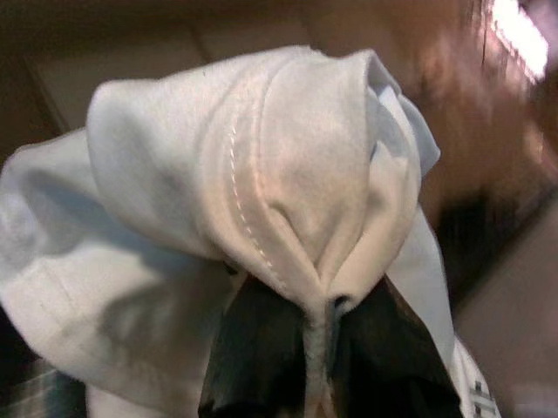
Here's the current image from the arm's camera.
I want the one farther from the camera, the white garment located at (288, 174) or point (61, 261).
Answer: point (61, 261)
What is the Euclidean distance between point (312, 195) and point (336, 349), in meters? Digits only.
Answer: 0.029
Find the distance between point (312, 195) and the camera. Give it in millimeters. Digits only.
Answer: 64
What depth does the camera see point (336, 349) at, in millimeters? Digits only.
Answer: 67
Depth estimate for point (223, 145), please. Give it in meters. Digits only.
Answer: 0.066
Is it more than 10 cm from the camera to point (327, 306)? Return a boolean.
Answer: False
